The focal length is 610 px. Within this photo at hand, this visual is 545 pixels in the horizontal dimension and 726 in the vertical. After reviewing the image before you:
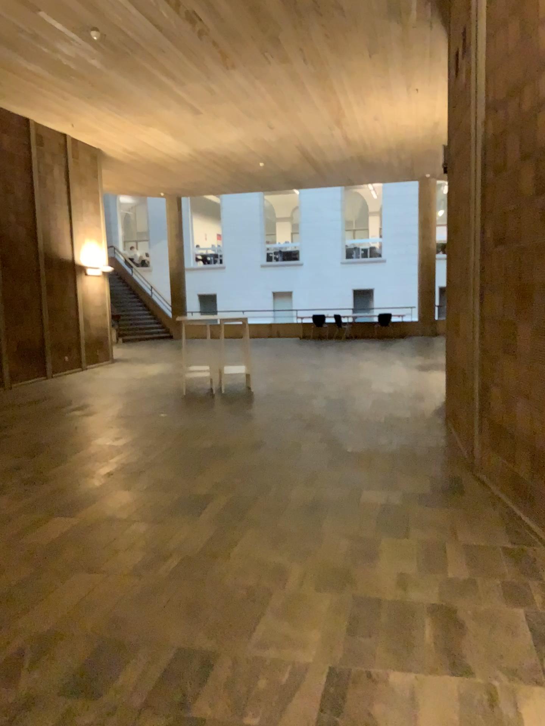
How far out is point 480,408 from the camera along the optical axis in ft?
15.7

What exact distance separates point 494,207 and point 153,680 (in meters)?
3.59

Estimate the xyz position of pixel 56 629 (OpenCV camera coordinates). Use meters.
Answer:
(-1.03, 1.27, 2.88)

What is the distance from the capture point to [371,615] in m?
2.90

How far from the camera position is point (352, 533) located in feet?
12.8

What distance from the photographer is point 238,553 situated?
3.62m

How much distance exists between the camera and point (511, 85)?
153 inches

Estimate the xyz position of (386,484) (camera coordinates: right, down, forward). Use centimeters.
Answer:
(89, 98, 480)

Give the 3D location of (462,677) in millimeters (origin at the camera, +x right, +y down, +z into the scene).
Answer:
(756, 1269, 2430)

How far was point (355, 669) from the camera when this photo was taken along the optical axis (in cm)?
251

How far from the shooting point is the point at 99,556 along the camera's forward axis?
3.65 m

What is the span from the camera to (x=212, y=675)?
2.49 m

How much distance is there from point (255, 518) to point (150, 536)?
712 mm

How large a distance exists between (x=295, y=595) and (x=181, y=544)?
0.95m

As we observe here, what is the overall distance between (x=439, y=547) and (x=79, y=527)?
234cm

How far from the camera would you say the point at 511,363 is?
4.13 m

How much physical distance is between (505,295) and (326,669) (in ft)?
9.18
